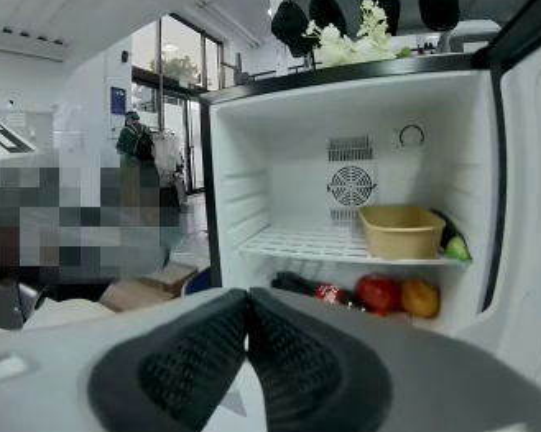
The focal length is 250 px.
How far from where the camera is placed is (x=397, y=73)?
0.247 metres

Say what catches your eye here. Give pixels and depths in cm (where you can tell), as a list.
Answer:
- orange fruit (420, 296): 44.1 cm
- red fruit (380, 293): 47.1 cm
- yellow container (403, 229)

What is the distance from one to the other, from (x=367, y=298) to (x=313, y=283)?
0.115 meters

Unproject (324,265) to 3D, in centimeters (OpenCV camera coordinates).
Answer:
(12.3, 11.4, 57.2)

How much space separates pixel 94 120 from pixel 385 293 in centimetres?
416.7

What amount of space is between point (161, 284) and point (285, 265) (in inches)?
66.80

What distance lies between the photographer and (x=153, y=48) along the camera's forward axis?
391.4 centimetres

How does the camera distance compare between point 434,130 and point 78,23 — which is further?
point 78,23

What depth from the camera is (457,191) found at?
1.125 ft

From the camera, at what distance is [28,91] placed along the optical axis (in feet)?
6.888

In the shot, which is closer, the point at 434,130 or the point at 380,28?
the point at 380,28

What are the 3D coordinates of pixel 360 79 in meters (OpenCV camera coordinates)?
(0.114, -0.161, 0.264)

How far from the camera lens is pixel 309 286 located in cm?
52.2

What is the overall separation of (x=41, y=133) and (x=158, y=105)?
96.27 inches

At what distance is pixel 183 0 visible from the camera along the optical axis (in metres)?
1.684

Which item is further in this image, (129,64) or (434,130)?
(129,64)

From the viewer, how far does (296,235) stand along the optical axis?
0.506 m

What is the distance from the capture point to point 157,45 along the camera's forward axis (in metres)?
3.935
